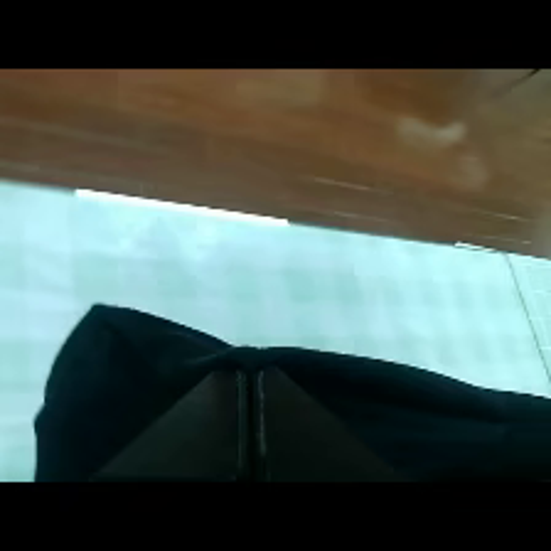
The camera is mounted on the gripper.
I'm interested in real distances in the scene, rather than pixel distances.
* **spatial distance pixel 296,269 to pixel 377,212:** 0.182 m.
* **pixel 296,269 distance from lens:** 0.637 m.
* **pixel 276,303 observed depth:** 0.600 m.
